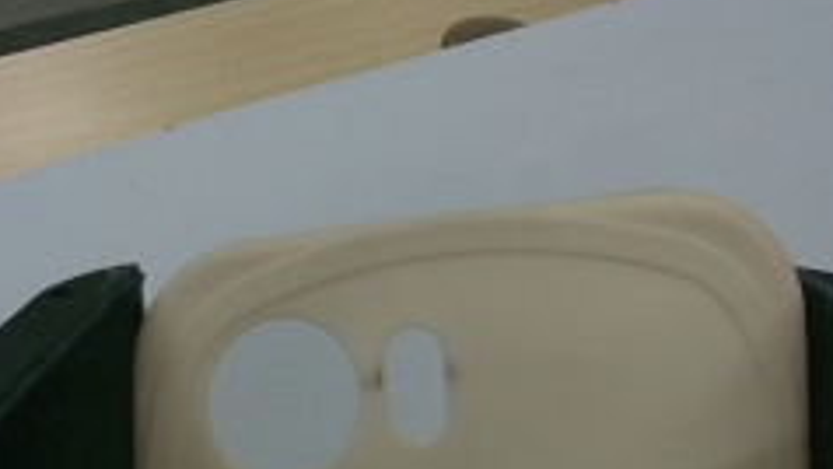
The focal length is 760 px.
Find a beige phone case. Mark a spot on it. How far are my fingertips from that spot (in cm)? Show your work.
Where the fingertips would meet: at (459, 303), depth: about 11.4 cm
Beige phone case: at (474, 400), depth: about 8.6 cm
Ahead = object depth - fingertip depth = 8.6 - 11.4 = -2.8 cm
Right of the fingertips: about -0.1 cm
Down from the fingertips: about 0.9 cm
Distance = sqrt(ahead^2 + right^2 + down^2) = sqrt((-2.8)^2 + (-0.1)^2 + 0.9^2) = 2.9 cm
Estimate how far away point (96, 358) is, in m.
0.080
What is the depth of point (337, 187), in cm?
26.2
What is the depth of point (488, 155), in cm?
27.6
